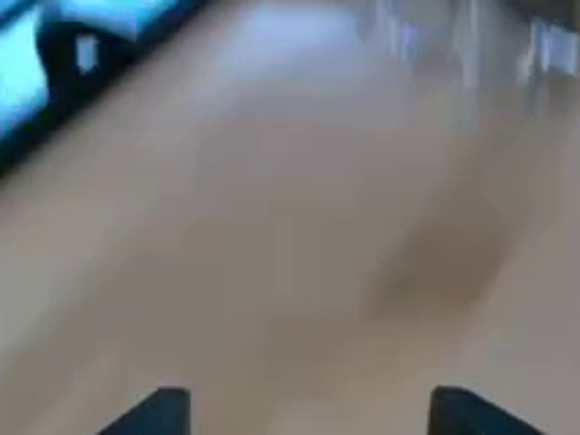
Query: So is the spot at pixel 559,338 further from the camera than 600 millimetres, would you say? Return a boolean.
Result: false
Query: closer one? the spot at pixel 371,395 / the spot at pixel 458,183
Result: the spot at pixel 371,395
Query: Quick one: depth of the spot at pixel 565,118? I need it in millimeters. A rough figure will do.
Result: roughly 445 millimetres
Query: What's the depth to the spot at pixel 545,314? I need it in millimeters. A rough figure will do.
Result: roughly 347 millimetres
